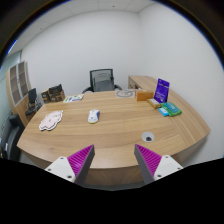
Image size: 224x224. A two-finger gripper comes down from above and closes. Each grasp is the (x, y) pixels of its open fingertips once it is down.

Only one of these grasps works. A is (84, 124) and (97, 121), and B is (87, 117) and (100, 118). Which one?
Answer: B

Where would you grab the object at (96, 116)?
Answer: [[87, 117], [100, 117]]

